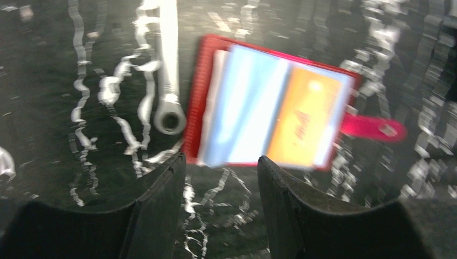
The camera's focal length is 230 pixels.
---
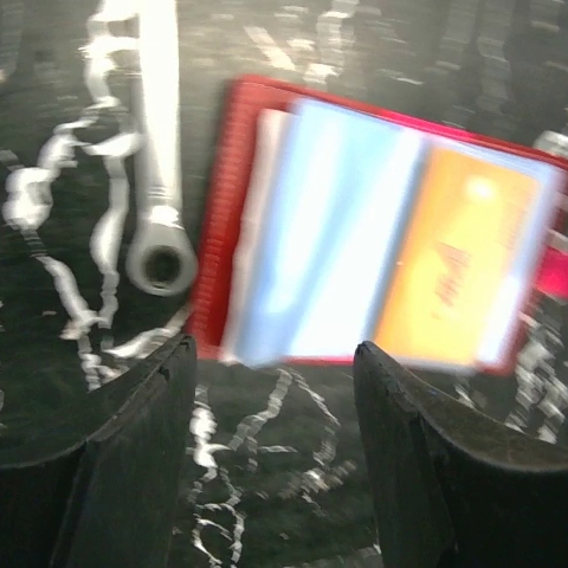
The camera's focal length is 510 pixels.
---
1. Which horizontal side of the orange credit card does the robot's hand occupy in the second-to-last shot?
left
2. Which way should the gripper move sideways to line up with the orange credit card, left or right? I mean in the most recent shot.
right
